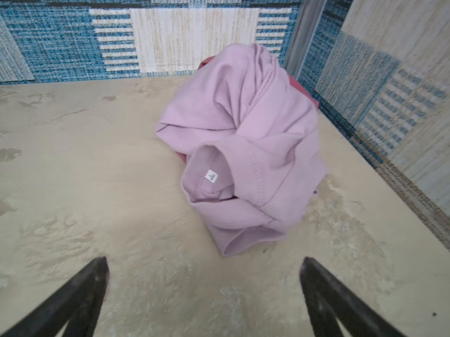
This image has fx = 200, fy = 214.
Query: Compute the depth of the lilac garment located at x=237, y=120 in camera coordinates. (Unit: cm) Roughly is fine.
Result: The lilac garment located at x=237, y=120 sits about 21 cm away.
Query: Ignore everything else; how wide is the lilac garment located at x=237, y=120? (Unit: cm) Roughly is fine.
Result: Something like 17 cm.
